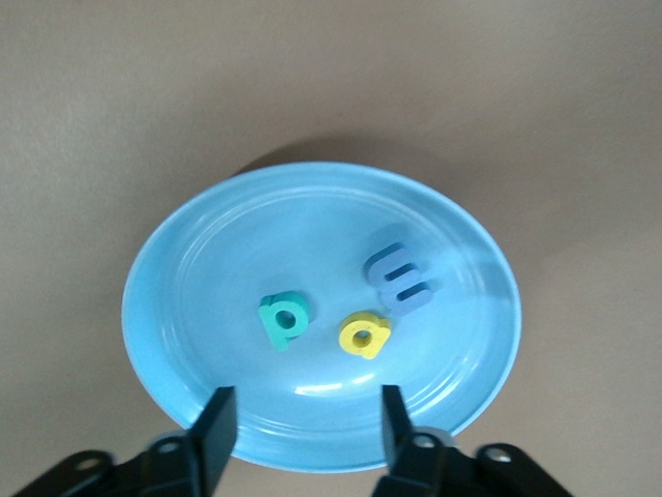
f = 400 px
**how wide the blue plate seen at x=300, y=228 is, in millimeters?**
Approximately 191 millimeters

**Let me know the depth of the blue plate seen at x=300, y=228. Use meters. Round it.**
Approximately 0.19 meters

